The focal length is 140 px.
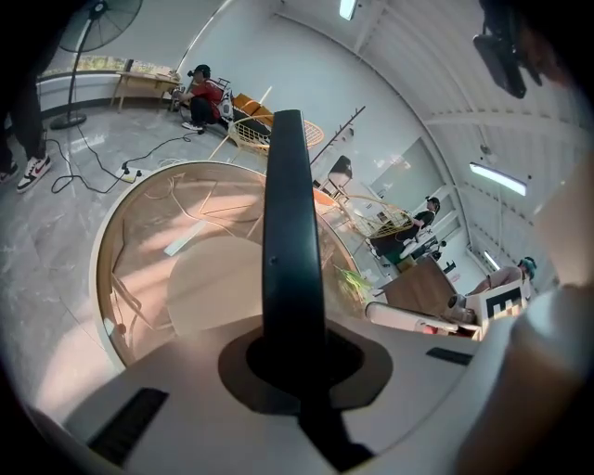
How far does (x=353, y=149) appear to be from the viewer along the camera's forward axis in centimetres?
248.2

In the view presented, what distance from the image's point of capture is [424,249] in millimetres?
3641

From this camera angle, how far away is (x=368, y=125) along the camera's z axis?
2.175 metres

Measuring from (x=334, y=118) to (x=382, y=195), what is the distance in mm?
2014

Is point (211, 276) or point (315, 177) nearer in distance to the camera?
point (211, 276)

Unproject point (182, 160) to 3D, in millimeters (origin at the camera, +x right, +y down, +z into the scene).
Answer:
(-952, -634, 856)

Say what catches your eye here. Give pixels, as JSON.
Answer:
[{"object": "round glass table", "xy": [100, 279]}]

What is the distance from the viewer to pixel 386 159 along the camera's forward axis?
251.4cm

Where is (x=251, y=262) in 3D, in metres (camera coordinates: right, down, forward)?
(-0.184, 0.092, 0.512)

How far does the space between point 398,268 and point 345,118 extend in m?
3.940

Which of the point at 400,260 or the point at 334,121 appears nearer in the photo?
the point at 334,121

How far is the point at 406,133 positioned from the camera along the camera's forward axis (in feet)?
6.962

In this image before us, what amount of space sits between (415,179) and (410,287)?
10.190 feet

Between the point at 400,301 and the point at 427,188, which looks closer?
the point at 400,301

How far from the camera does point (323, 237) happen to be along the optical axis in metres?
0.557

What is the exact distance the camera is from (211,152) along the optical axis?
1190mm

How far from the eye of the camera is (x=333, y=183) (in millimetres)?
1987

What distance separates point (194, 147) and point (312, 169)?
2.074 metres
